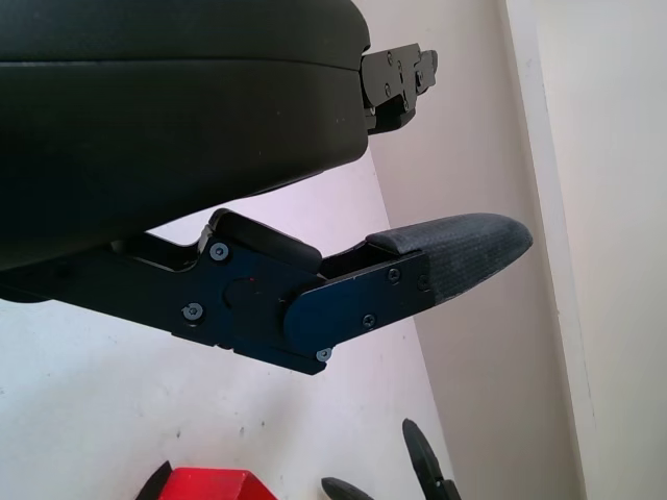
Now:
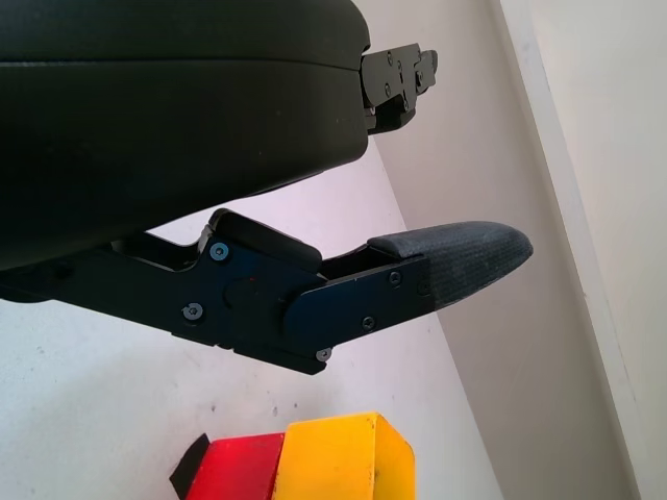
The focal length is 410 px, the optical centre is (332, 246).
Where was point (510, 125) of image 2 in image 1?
[504, 140]
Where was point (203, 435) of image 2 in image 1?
[166, 463]
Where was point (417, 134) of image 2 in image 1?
[411, 139]
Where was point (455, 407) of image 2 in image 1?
[423, 411]
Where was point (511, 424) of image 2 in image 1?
[475, 428]
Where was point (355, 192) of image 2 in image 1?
[343, 197]
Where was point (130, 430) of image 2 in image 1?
[90, 465]
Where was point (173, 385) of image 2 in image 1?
[138, 415]
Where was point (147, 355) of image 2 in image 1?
[113, 386]
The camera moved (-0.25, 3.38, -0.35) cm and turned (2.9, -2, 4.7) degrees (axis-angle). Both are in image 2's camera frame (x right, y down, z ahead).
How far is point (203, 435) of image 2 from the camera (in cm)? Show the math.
Match in image 1: (166, 463)
Lens distortion: small
Without the rotation = (166, 463) rotated by (-2.9, 2, -4.7) degrees = (197, 500)
Parallax in y = 500 - 435 = 65 px
Pixels from centre = 500 - 246 = 254 px
Depth = (focal length * move down - pixels from centre * move ahead) / parallax = (410 * 3.38 - 254 * (-0.35)) / 65 = (1385.8 - (-88.9)) / 65 = 1474.7 / 65 = 22.7 cm
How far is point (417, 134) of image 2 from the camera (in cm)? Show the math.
Match in image 1: (411, 139)
Lens distortion: small
Without the rotation = (411, 139) rotated by (-2.9, 2, -4.7) degrees = (417, 154)
Parallax in y = 154 - 134 = 20 px
Pixels from centre = 154 - 246 = -92 px
Depth = (focal length * move down - pixels from centre * move ahead) / parallax = (410 * 3.38 - (-92) * (-0.35)) / 20 = (1385.8 - 32.2) / 20 = 1353.6 / 20 = 67.7 cm
